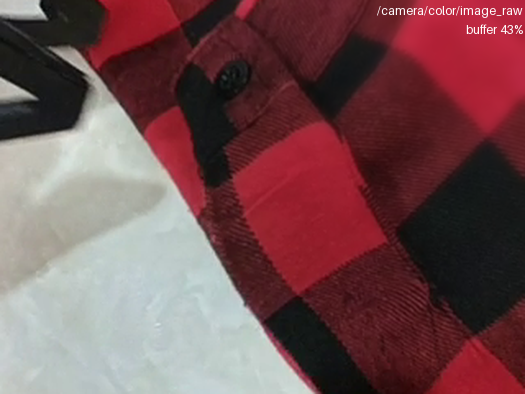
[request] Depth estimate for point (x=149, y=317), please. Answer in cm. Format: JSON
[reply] {"result_cm": 18.8}
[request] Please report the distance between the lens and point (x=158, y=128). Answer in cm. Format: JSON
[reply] {"result_cm": 19.3}
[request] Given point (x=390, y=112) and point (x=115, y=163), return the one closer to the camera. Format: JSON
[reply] {"result": "point (x=390, y=112)"}
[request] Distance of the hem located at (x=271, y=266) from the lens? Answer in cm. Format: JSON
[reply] {"result_cm": 14.1}
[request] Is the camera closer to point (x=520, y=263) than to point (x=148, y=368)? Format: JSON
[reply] {"result": true}
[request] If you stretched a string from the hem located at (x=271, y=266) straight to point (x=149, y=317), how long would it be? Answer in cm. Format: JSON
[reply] {"result_cm": 6.7}
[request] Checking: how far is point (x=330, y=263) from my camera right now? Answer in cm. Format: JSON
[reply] {"result_cm": 13.6}
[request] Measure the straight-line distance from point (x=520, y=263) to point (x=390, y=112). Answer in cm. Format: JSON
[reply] {"result_cm": 5.2}
